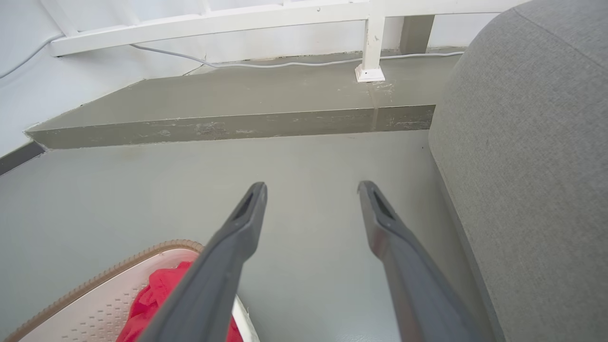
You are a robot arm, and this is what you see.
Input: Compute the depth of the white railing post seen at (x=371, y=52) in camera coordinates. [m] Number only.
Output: 0.577
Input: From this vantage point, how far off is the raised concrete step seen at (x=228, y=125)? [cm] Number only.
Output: 60.1
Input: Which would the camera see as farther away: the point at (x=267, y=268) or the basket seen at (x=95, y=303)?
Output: point at (x=267, y=268)
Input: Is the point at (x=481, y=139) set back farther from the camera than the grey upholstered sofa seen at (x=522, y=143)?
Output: yep
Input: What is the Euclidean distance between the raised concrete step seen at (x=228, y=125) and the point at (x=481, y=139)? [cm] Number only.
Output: 52.8
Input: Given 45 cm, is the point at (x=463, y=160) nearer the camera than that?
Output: yep
